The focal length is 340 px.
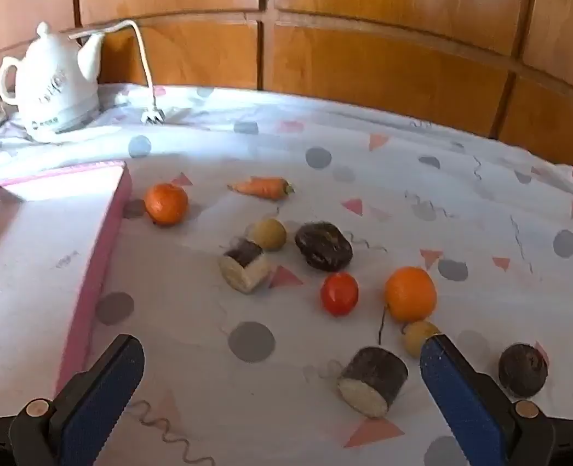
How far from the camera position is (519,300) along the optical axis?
0.811ft

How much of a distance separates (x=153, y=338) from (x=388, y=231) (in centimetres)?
22.5

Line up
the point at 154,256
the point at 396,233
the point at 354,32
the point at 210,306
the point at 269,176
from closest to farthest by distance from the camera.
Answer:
1. the point at 210,306
2. the point at 154,256
3. the point at 396,233
4. the point at 269,176
5. the point at 354,32

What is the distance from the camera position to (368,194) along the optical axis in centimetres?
35.5

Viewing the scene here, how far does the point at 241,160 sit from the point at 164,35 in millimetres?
297

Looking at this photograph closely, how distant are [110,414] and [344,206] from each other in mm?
290

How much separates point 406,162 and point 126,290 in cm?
32.6

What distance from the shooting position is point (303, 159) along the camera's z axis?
0.387m

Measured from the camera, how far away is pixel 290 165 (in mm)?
382

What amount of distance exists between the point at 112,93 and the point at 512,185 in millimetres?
647

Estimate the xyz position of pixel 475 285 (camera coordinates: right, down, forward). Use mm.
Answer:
(166, 45, 261)

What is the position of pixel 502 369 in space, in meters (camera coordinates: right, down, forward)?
(0.151, 0.094, 0.186)

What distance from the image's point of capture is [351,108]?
1.543 feet

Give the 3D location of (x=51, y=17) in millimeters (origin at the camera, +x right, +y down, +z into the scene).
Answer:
(-471, -439, 451)

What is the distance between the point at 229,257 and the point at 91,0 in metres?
0.576

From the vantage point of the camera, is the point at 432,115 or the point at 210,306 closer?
the point at 210,306

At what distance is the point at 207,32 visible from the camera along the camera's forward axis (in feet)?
1.482

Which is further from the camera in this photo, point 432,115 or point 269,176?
point 432,115

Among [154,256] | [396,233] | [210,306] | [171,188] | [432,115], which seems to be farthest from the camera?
[432,115]

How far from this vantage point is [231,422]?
16.6 cm

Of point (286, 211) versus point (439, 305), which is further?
point (286, 211)

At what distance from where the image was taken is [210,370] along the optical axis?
0.625 ft

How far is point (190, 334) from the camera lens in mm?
209
